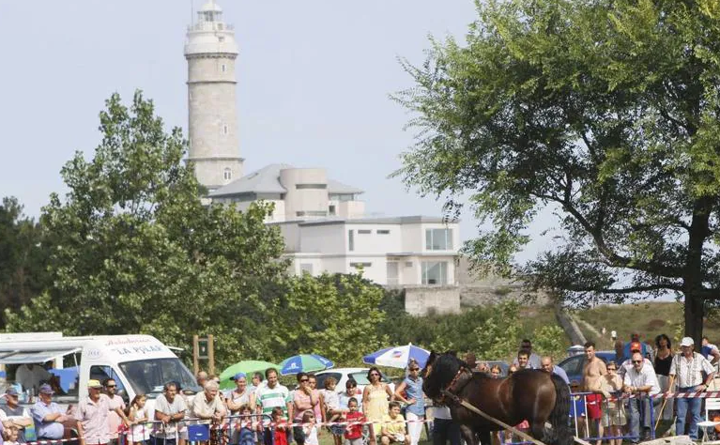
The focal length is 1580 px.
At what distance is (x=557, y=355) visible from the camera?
202 feet

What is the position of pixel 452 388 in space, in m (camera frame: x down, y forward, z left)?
(2.20, 21.00, -1.23)

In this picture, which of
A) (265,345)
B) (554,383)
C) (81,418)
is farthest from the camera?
(265,345)

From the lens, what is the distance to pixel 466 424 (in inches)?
827

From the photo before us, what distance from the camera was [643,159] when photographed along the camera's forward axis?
98.7ft

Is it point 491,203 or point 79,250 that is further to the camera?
point 79,250

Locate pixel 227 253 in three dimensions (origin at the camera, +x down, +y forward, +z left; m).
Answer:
(1.19, 60.03, 5.00)

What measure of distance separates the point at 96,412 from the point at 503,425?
25.9 feet

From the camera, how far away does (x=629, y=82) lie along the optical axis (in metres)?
30.0

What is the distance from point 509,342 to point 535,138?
3854 cm

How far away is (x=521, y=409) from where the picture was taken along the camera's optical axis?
20.7 meters

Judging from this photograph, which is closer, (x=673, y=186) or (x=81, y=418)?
(x=81, y=418)

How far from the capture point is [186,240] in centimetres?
6010

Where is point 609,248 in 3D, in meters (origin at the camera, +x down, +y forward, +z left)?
(0.53, 32.33, -5.11)

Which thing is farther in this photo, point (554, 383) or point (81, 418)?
point (81, 418)

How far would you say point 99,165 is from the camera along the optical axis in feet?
202

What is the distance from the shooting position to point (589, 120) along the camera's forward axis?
31148mm

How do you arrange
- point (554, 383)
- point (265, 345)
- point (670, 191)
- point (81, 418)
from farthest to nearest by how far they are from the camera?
point (265, 345) → point (670, 191) → point (81, 418) → point (554, 383)

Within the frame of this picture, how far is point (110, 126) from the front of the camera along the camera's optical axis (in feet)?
203

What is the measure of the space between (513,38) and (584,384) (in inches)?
318

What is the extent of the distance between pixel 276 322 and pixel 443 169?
3110 centimetres

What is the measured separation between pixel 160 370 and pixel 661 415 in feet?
35.9

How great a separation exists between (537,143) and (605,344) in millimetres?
49118
